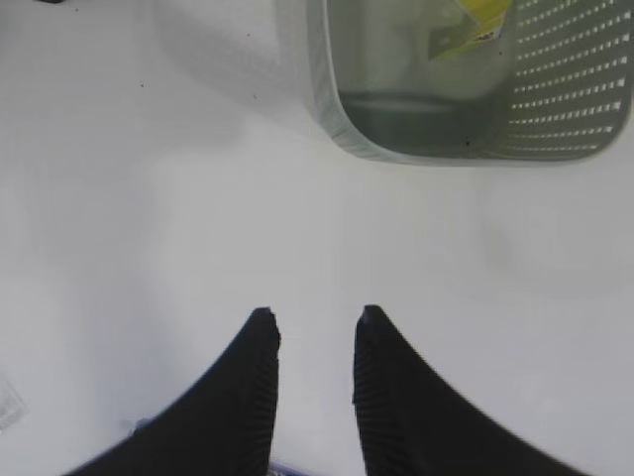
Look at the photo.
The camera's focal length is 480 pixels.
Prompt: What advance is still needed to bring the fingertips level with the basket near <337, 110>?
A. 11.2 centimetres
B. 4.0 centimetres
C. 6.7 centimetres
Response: A. 11.2 centimetres

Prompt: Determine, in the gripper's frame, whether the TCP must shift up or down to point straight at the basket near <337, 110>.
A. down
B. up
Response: B. up

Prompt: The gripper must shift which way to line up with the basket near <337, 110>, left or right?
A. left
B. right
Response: B. right

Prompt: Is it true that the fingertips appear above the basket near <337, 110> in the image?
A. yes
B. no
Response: B. no

